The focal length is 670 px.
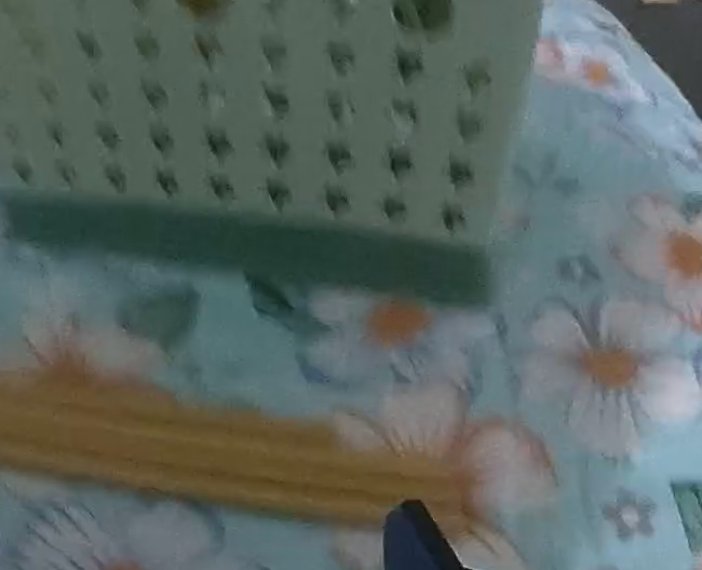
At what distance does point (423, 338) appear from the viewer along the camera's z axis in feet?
0.629

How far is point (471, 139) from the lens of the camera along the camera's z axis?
175 millimetres

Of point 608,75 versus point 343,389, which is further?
point 608,75

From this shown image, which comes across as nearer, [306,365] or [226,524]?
[226,524]

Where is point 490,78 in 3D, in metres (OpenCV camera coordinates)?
(0.037, -0.052, 0.161)

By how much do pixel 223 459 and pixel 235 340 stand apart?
0.127 feet

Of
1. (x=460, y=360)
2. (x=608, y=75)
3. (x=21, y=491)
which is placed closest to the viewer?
(x=21, y=491)

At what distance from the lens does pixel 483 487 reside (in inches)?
6.32

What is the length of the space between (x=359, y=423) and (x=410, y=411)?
0.049 ft

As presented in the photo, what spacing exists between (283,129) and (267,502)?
0.099 meters

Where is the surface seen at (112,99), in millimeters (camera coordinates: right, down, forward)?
(-66, -55, 178)

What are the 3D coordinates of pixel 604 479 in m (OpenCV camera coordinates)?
(0.070, 0.049, 0.165)

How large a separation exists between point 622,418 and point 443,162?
8.8 cm

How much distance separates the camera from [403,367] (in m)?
0.183

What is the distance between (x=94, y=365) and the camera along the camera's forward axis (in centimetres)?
16.6

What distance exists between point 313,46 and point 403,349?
85 mm

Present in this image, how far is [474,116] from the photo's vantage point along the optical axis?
170mm

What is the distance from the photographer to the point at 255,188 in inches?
7.66

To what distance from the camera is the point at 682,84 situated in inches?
37.46

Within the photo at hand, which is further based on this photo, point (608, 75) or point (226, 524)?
point (608, 75)

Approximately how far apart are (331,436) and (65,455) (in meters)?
0.066

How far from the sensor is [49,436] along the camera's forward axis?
14.9 centimetres

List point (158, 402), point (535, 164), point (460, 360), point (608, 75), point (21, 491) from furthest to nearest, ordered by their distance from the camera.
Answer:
point (608, 75), point (535, 164), point (460, 360), point (158, 402), point (21, 491)
